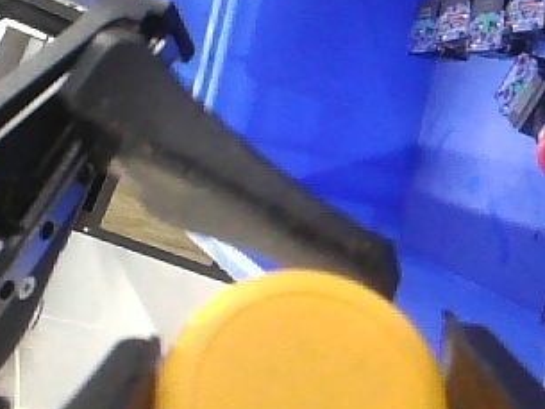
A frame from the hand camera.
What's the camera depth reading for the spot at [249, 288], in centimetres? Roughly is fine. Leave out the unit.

10

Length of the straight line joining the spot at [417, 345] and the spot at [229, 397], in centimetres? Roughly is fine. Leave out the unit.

2

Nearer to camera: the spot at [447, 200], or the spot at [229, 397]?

spot at [229, 397]

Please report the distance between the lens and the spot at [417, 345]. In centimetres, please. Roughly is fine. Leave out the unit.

10

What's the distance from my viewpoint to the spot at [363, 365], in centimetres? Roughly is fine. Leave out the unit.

10

